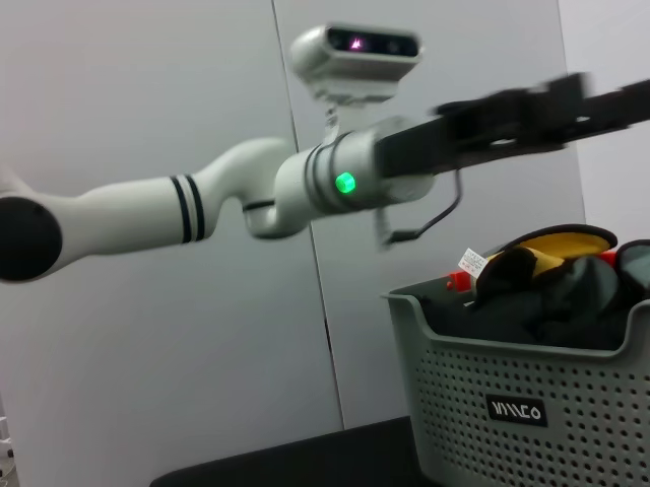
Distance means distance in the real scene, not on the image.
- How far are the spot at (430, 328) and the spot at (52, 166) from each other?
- 47.9 cm
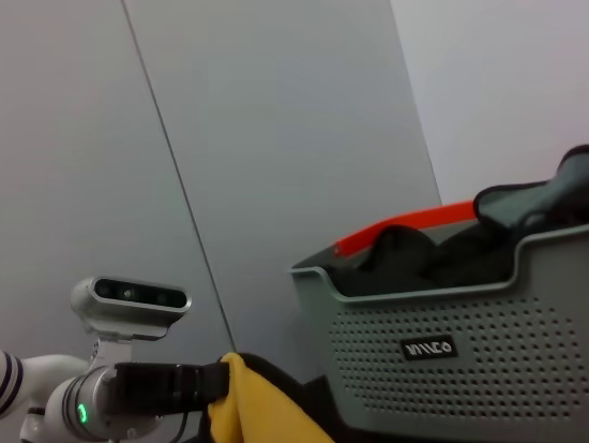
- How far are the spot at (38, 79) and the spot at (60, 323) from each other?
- 29.1 cm
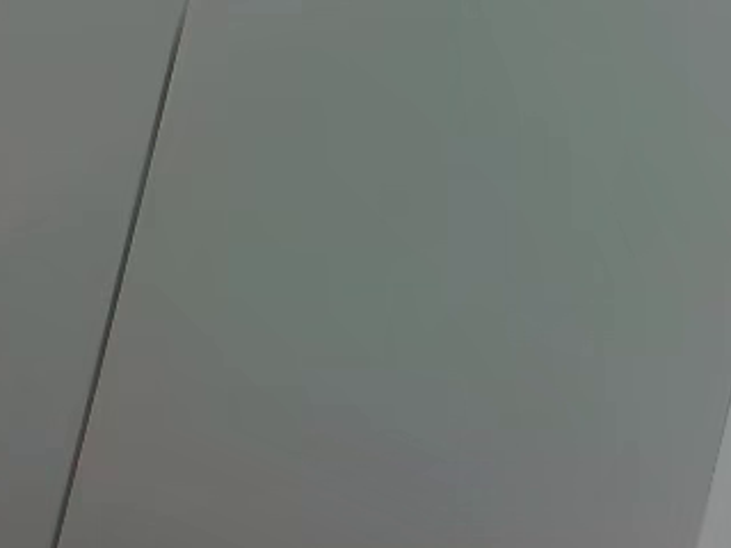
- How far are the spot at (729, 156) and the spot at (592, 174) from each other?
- 10.1 cm
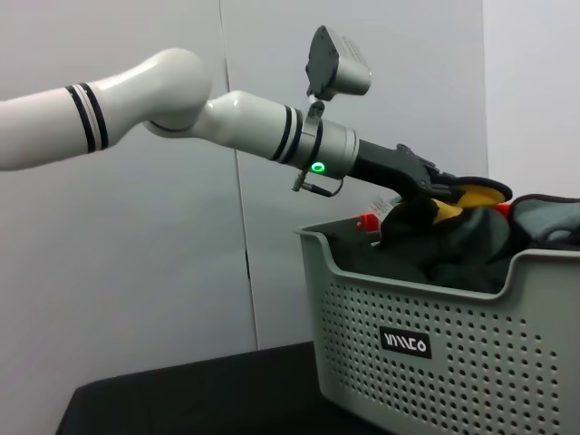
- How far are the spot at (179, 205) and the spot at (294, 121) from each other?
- 31.2 cm
